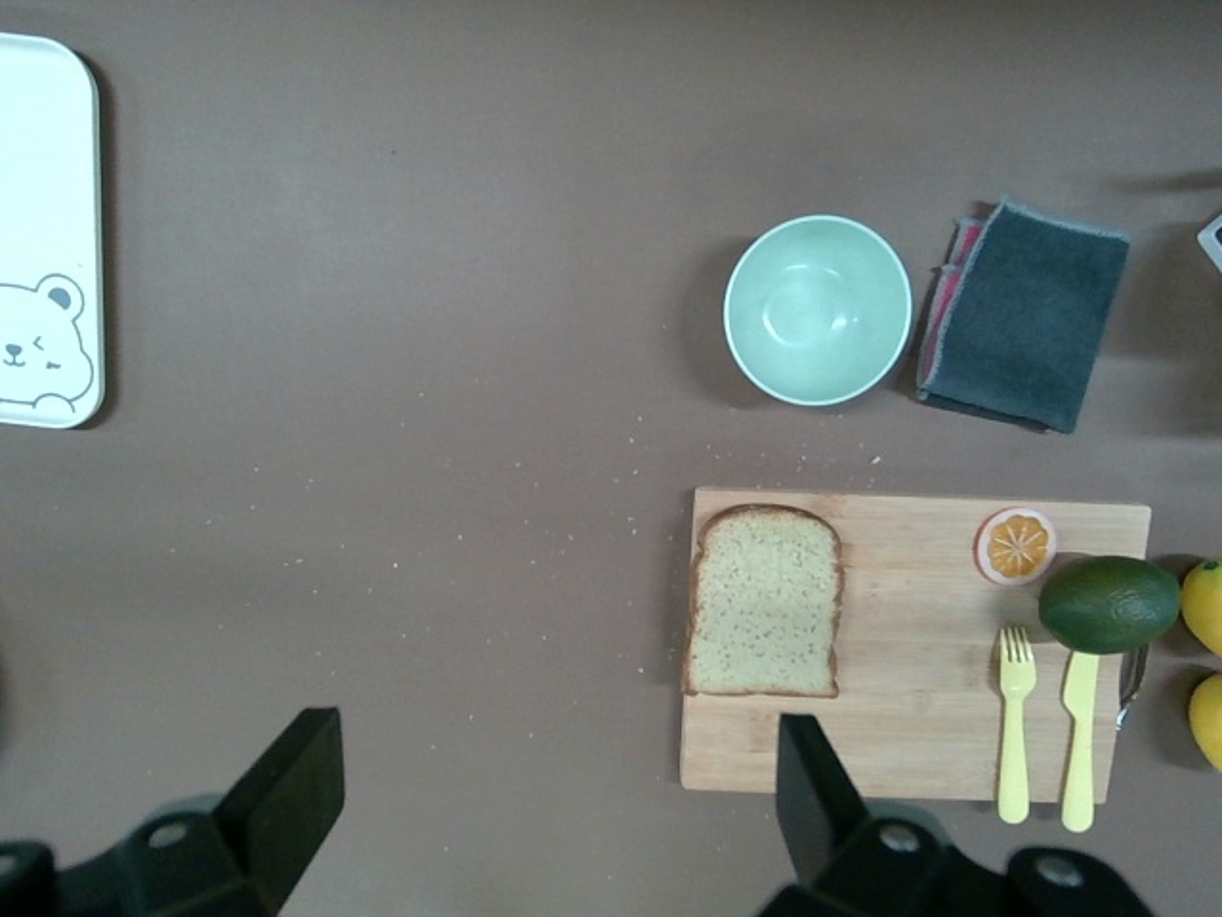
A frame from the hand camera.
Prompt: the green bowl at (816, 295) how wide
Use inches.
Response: Roughly 5 in.

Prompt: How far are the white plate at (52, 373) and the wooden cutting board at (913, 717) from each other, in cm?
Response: Roughly 69 cm.

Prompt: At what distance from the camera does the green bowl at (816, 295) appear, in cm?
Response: Roughly 51 cm.

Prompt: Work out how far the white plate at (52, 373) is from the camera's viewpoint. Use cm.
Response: Roughly 54 cm.

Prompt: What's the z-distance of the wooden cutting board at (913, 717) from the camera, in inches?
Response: Roughly 22 in.

